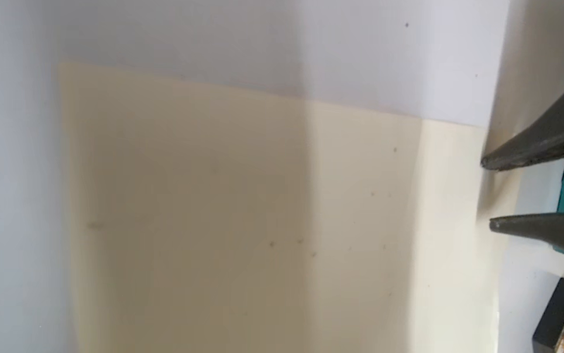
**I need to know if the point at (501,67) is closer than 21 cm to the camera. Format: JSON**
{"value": true}

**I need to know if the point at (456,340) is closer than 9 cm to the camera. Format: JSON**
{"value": false}

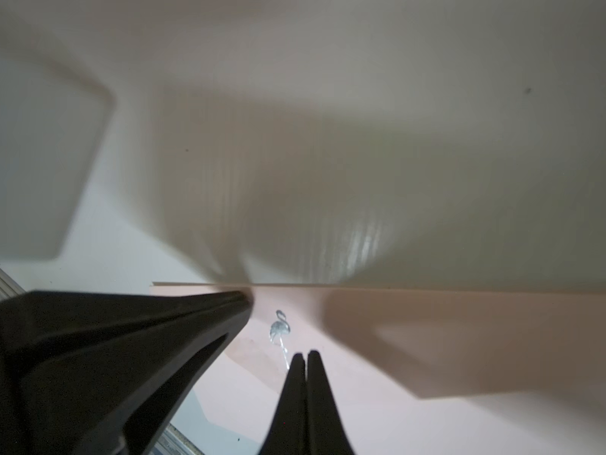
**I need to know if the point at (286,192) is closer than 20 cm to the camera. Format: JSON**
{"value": true}

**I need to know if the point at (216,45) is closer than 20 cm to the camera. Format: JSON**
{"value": true}

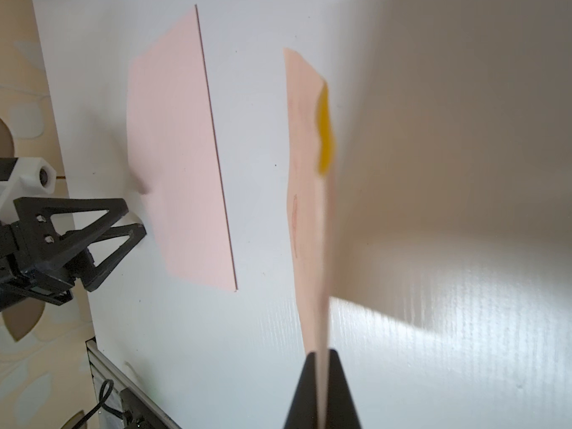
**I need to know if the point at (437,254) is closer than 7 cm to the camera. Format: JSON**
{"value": false}

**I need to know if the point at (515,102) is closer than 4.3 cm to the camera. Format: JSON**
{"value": false}

